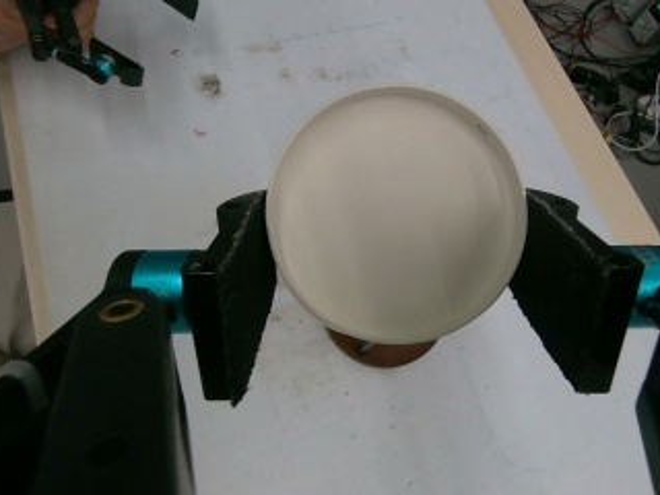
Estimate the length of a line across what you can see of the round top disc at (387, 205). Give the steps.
True size ≈ 5.6 cm
Edge pixels: (306, 124), (488, 307)
Size in the image = √((488 - 306)² + (307 - 124)²) = 258 px
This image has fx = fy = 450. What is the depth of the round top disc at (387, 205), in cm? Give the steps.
Depth = focal length · true size / size in the image = 450 · 5.6 / 258 = 9.8 cm
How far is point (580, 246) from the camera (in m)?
0.08
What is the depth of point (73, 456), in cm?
4.6
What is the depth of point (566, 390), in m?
0.39
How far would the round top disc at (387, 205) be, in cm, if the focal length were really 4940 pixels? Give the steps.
Depth = focal length · true size / size in the image = 4940 · 5.6 / 258 = 107.2 cm
